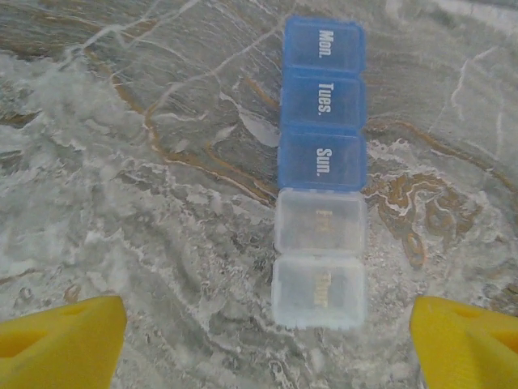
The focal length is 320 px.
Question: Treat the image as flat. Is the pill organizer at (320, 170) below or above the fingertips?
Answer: The pill organizer at (320, 170) appears above the fingertips in the image.

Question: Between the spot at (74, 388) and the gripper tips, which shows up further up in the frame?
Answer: In the frame, the gripper tips appear further up.

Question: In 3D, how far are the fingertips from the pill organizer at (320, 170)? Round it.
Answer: Around 3 in to the pill organizer at (320, 170).

